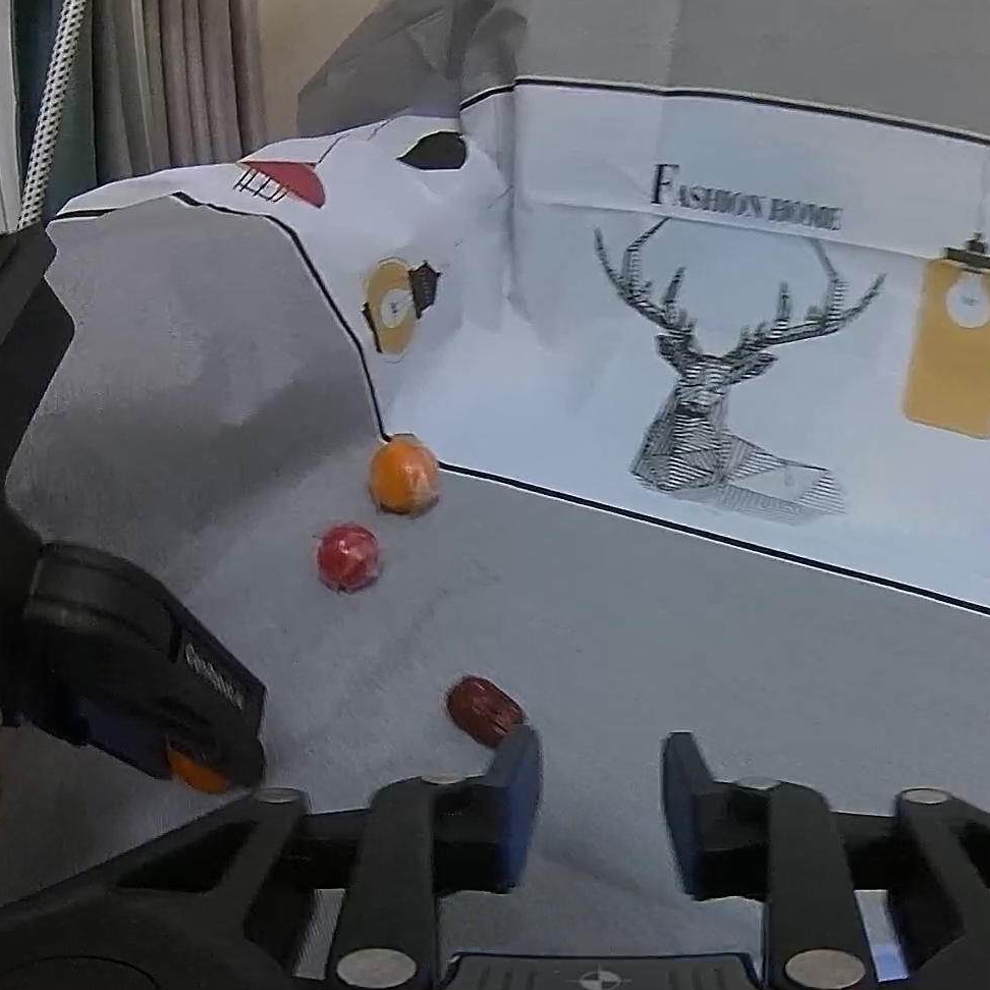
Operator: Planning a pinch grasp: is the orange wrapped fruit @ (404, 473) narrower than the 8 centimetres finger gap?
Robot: yes
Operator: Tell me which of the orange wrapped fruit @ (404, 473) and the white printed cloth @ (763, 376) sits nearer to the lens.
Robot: orange wrapped fruit
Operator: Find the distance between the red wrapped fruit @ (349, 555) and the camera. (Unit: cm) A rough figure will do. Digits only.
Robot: 35
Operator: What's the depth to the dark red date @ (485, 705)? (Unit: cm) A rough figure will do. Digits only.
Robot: 29
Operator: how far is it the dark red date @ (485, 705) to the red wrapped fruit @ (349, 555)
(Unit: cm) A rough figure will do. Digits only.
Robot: 11
